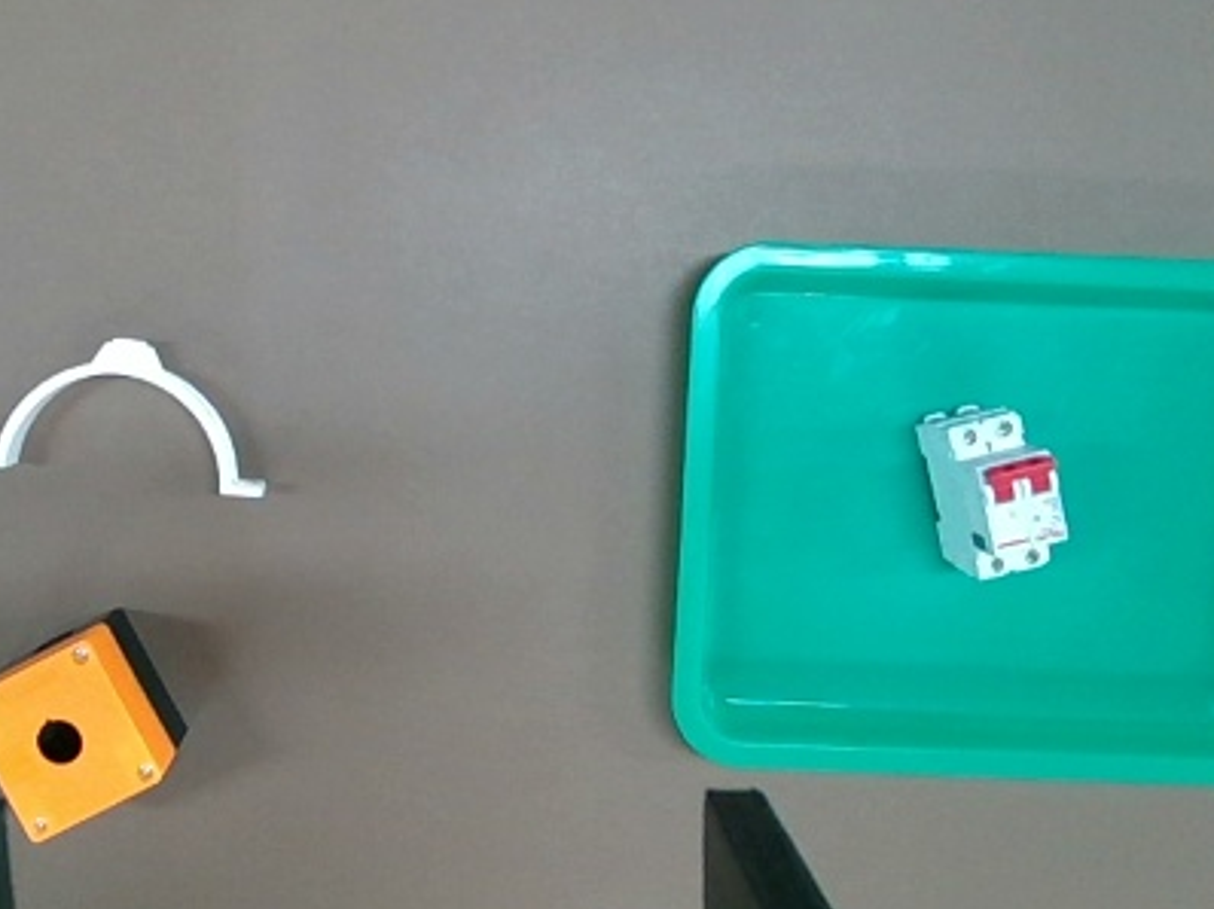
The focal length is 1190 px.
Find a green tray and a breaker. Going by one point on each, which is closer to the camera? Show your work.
Green tray: at (1191, 388), depth ≈ 60.3 cm
Breaker: at (998, 504), depth ≈ 54.0 cm
Compare the depths: 54.0 < 60.3
Answer: breaker
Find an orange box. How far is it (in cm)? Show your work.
Pixel: (77, 730)
Edges: (38, 653), (116, 805)
Apparent size = √((116 − 38)² + (805 − 653)²) = 171 px
True size ≈ 8.1 cm
Depth = focal length × true size ÷ apparent size = 1190 × 8.1 ÷ 171 = 56.4 cm
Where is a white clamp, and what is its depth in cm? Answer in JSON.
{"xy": [126, 358], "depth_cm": 59.5}
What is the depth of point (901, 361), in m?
0.605
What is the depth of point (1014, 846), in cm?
62.2
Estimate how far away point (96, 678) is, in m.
0.557
